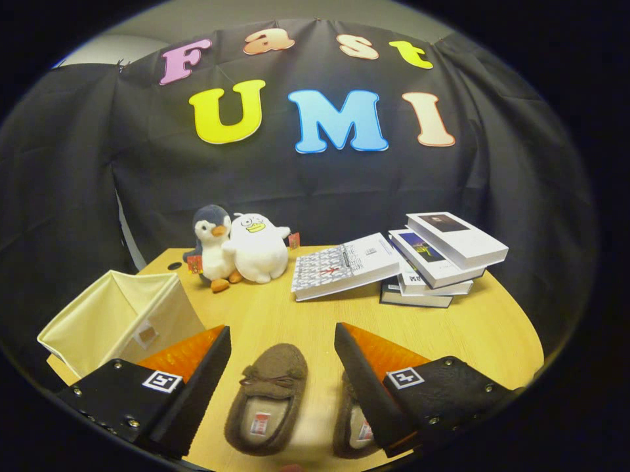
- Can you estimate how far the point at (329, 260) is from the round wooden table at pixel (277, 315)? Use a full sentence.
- A string stretched from the round wooden table at pixel (277, 315) to the point at (329, 260) would measure 7.9 inches.
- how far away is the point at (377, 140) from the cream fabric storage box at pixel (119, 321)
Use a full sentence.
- The distance of the cream fabric storage box at pixel (119, 321) from the point at (377, 140) is about 38.9 inches.
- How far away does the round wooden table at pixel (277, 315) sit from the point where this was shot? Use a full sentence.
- The round wooden table at pixel (277, 315) appears at a camera distance of 16.4 inches.
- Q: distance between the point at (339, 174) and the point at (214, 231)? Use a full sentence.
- A straight line from the point at (339, 174) to the point at (214, 231) would be 20.0 inches long.
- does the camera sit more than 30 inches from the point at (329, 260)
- No
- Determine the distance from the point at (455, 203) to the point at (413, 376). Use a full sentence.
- Measured in 3D, the distance from the point at (455, 203) to the point at (413, 376) is 37.3 inches.
